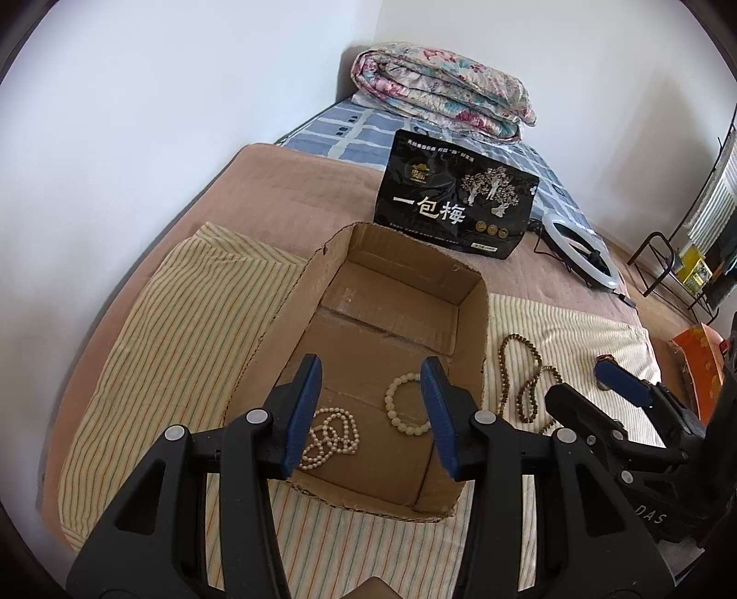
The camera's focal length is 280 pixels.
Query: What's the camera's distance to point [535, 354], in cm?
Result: 32.3
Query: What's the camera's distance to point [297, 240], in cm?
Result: 36.3
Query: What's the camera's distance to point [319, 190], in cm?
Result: 45.4
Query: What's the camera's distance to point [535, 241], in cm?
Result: 51.9
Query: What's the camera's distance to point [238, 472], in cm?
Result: 5.2
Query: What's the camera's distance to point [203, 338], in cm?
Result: 24.6
